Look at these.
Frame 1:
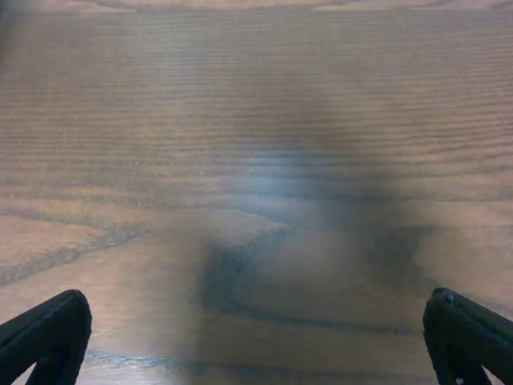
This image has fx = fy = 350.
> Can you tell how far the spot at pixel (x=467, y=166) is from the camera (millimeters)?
The camera is 208 millimeters from the spot at pixel (x=467, y=166).
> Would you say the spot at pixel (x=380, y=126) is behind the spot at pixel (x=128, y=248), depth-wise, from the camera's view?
Yep.
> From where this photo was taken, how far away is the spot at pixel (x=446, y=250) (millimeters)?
Somewhere near 185 millimeters.
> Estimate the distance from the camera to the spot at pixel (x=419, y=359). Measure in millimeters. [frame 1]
Somewhere near 162 millimeters.
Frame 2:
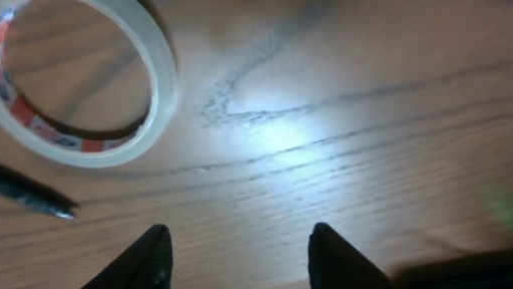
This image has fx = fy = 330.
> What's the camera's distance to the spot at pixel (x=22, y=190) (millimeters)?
Its depth is about 184 millimeters.
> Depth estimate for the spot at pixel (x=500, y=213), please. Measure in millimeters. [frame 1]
That's 194 millimeters.
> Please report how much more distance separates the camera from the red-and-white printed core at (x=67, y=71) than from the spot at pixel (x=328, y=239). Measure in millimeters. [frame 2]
Approximately 69 millimeters.
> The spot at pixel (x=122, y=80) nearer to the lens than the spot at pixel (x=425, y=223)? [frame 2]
Yep.
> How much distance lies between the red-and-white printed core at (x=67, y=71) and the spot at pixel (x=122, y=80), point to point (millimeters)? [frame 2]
Straight line: 27 millimeters.
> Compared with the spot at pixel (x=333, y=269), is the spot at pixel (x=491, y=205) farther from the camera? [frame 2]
Yep.
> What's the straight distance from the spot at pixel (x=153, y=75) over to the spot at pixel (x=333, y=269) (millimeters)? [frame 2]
Close to 115 millimeters.
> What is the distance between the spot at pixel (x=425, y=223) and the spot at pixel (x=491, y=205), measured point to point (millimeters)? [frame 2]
Roughly 37 millimeters.
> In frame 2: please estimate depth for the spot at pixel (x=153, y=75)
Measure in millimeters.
Depth: 148 millimeters.
